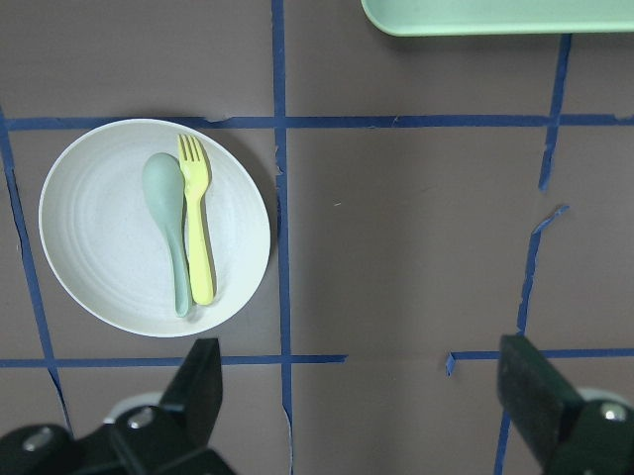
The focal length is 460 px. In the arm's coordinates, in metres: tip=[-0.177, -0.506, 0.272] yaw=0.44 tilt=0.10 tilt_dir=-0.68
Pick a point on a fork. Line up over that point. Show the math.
Fork: at (192, 160)
Where the gripper would land: (330, 189)
Offset right in the picture ≈ -0.118 m
Offset up in the picture ≈ 0.030 m
Picture right, in the arm's axes = (cos(yaw), sin(yaw)) = (cos(0.44), sin(0.44)) = (0.905, 0.426)
Picture up, in the arm's axes = (-sin(yaw), cos(yaw)) = (-0.426, 0.905)
Move = offset right × picture right + offset up × picture up = -0.118 × (0.905, 0.426) + 0.030 × (-0.426, 0.905) = (-0.120, -0.023) m
Goal = tip + move = (-0.177, -0.506) + (-0.120, -0.023) = (-0.297, -0.529) m
Distance to move = √((-0.120)² + (-0.023)²) = 0.122 m
Lined up before moving (within 0.02 m)? 0.122 ≥ 0.02, so no
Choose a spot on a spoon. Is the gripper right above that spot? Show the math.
Spoon: at (163, 185)
Where the gripper would land: (330, 189)
Offset right in the picture ≈ -0.146 m
Offset up in the picture ≈ 0.009 m
Picture right, in the arm's axes = (cos(yaw), sin(yaw)) = (cos(0.44), sin(0.44)) = (0.905, 0.426)
Picture up, in the arm's axes = (-sin(yaw), cos(yaw)) = (-0.426, 0.905)
Move = offset right × picture right + offset up × picture up = -0.146 × (0.905, 0.426) + 0.009 × (-0.426, 0.905) = (-0.136, -0.054) m
Goal = tip + move = (-0.177, -0.506) + (-0.136, -0.054) = (-0.313, -0.560) m
Distance to move = √((-0.136)² + (-0.054)²) = 0.146 m
Lined up (within 0.02 m)? 0.146 ≥ 0.02, so no
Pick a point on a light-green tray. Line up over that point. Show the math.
Light-green tray: at (397, 17)
Where the gripper would land: (330, 189)
Offset right in the picture ≈ 0.056 m
Offset up in the picture ≈ 0.142 m
Picture right, in the arm's axes = (cos(yaw), sin(yaw)) = (cos(0.44), sin(0.44)) = (0.905, 0.426)
Picture up, in the arm's axes = (-sin(yaw), cos(yaw)) = (-0.426, 0.905)
Move = offset right × picture right + offset up × picture up = 0.056 × (0.905, 0.426) + 0.142 × (-0.426, 0.905) = (-0.010, 0.152) m
Goal = tip + move = (-0.177, -0.506) + (-0.010, 0.152) = (-0.187, -0.354) m
Distance to move = √((-0.010)² + 0.152²) = 0.152 m
Lined up before moving (within 0.02 m)? 0.152 ≥ 0.02, so no
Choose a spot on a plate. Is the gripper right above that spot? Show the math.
Plate: at (106, 252)
Where the gripper would land: (330, 189)
Offset right in the picture ≈ -0.211 m
Offset up in the picture ≈ -0.056 m
Picture right, in the arm's axes = (cos(yaw), sin(yaw)) = (cos(0.44), sin(0.44)) = (0.905, 0.426)
Picture up, in the arm's axes = (-sin(yaw), cos(yaw)) = (-0.426, 0.905)
Move = offset right × picture right + offset up × picture up = -0.211 × (0.905, 0.426) + (-0.056) × (-0.426, 0.905) = (-0.167, -0.141) m
Goal = tip + move = (-0.177, -0.506) + (-0.167, -0.141) = (-0.344, -0.647) m
Distance to move = √((-0.167)² + (-0.141)²) = 0.219 m
Lined up (within 0.02 m)? 0.219 ≥ 0.02, so no
